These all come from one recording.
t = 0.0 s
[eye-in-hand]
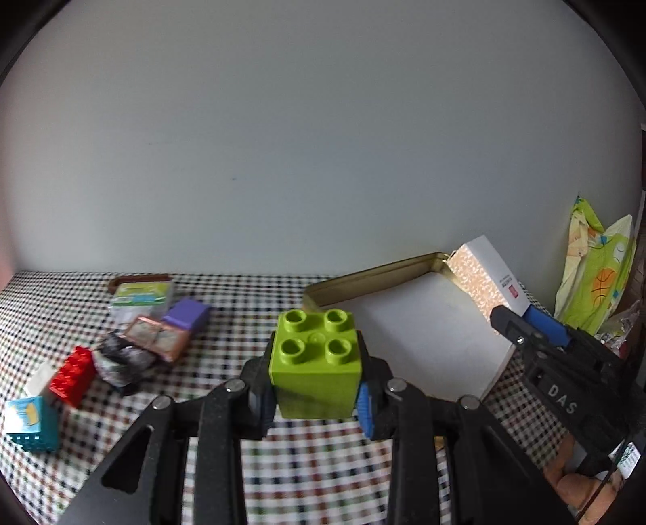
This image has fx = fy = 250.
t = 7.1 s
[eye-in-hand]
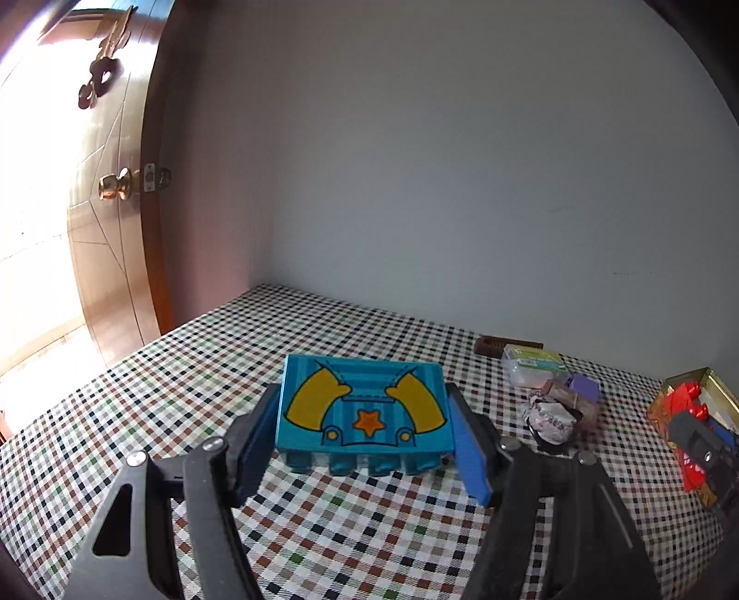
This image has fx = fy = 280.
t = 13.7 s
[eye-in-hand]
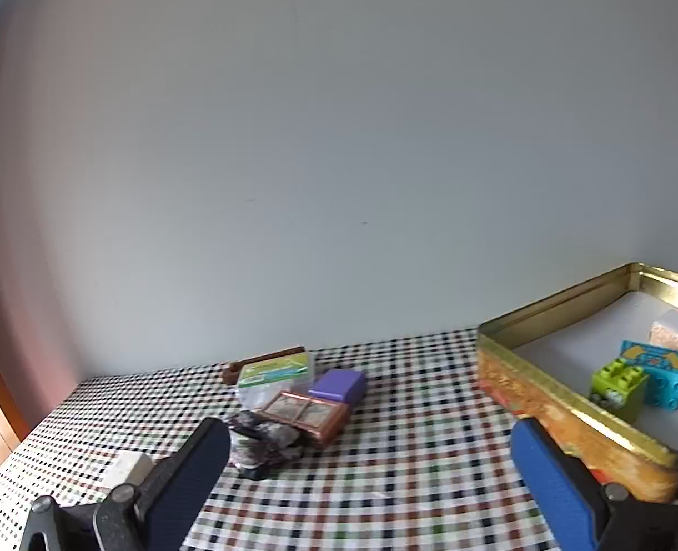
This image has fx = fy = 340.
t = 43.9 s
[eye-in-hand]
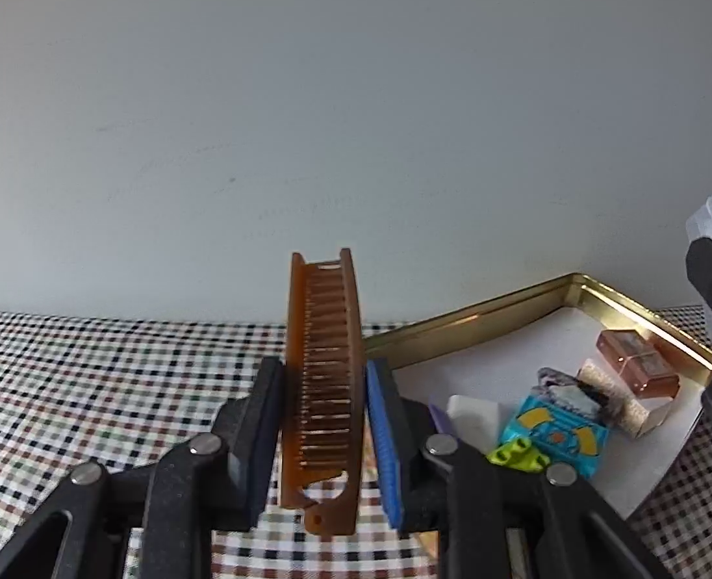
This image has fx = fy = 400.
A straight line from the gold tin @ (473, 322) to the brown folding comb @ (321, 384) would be 24.6 centimeters long.
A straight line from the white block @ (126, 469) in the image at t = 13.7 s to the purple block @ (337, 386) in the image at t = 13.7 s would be 19.9 centimeters long.
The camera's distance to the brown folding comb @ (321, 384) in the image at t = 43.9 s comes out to 12.7 centimeters.
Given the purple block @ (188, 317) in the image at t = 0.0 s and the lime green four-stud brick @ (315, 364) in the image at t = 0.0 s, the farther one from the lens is the purple block.
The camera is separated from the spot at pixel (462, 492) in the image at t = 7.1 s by 15.3 centimeters.
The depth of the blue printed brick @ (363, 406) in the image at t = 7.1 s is 9.2 centimeters.
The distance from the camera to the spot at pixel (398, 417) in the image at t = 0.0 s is 6.2 centimeters.
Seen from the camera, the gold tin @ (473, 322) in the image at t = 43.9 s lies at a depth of 34.4 centimeters.
